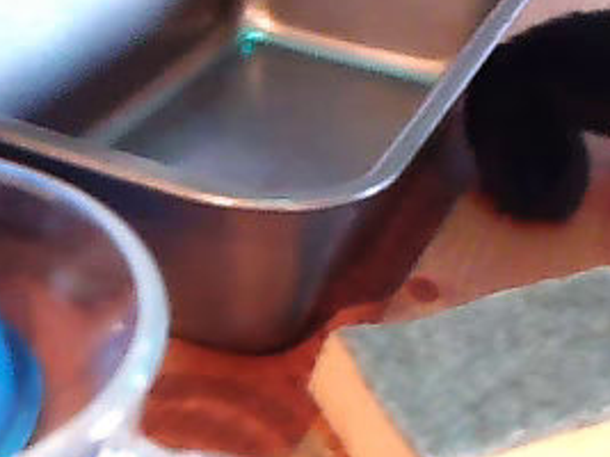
Input: What distance is the spot at pixel (55, 12) from the camera at?
Output: 35.2cm
Input: What's the depth of the spot at pixel (311, 199) in this frame?
Output: 22.8cm
Input: Could you estimate how far the spot at pixel (17, 37) is from the camera?
Output: 33.3cm
Input: Estimate the distance between the camera and the spot at pixel (400, 250).
Output: 33.7cm
Input: distance between the spot at pixel (311, 199) and the spot at pixel (549, 37)?
Output: 17.3cm
Input: Is the spot at pixel (426, 382) further away from the camera than the spot at pixel (549, 37)?
Output: no
